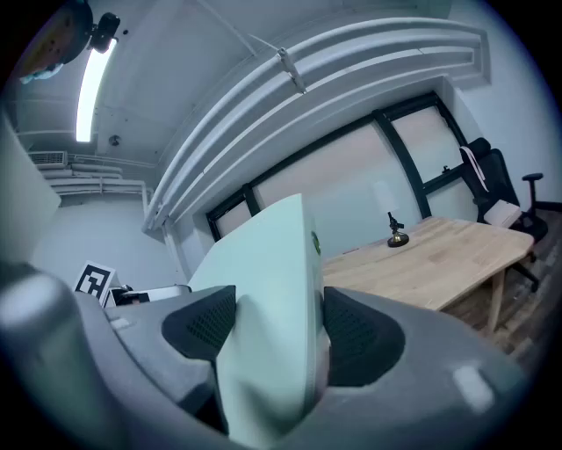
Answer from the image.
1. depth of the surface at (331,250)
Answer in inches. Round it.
about 50 inches
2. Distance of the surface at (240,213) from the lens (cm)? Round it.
about 169 centimetres
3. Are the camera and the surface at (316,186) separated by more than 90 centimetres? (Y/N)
Y
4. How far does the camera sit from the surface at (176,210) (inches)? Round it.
about 67 inches
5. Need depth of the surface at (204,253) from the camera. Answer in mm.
about 1687 millimetres
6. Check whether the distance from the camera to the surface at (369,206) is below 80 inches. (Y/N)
Y
